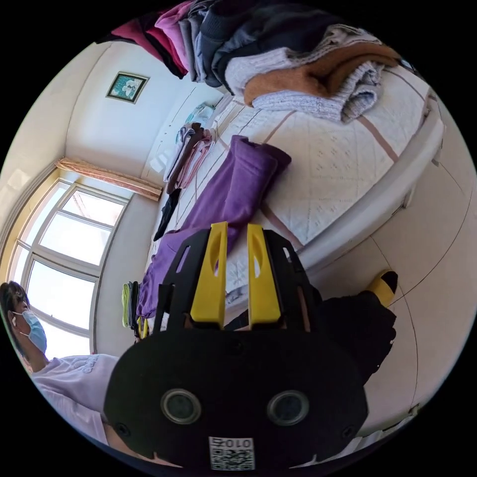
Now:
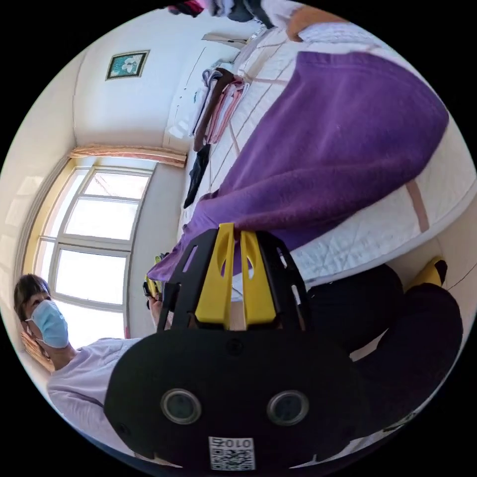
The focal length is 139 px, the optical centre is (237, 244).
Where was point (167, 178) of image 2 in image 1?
[141, 209]
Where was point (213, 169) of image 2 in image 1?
[180, 210]
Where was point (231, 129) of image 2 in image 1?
[196, 181]
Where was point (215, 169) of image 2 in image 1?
[181, 211]
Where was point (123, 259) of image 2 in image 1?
[92, 284]
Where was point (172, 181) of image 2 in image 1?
[145, 212]
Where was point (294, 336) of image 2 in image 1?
on the gripper
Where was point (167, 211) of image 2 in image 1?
[138, 242]
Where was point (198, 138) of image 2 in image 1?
[171, 183]
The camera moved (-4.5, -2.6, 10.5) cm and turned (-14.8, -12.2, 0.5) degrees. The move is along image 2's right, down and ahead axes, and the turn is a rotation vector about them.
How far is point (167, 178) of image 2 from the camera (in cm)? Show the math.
Same point in image 1: (141, 209)
Lens distortion: too large to triangulate
Depth by eye: about 176.1 cm
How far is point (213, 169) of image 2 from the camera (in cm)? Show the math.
Same point in image 1: (180, 210)
Lens distortion: too large to triangulate
Depth by eye: about 44.6 cm
